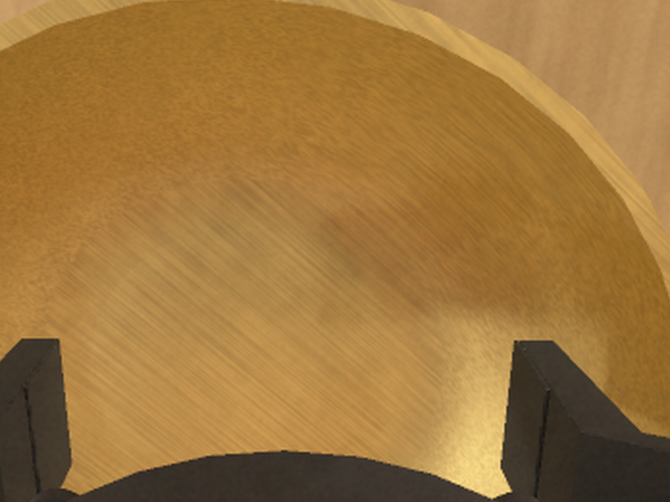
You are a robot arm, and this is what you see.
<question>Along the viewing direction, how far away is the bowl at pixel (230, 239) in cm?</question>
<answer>Somewhere near 14.9 cm.</answer>
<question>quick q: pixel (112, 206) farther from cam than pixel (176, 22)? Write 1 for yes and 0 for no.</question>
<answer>1</answer>
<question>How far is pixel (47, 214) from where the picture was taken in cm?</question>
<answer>Roughly 14.0 cm from the viewpoint.</answer>
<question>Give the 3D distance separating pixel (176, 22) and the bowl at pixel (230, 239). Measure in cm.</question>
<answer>Around 4.9 cm, point to point.</answer>
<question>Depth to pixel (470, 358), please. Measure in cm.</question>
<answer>It's 15.6 cm away.</answer>
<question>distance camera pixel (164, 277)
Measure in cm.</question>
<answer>About 15.1 cm from the camera.</answer>
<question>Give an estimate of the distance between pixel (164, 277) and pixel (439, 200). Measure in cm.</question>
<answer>About 5.4 cm, straight-line.</answer>
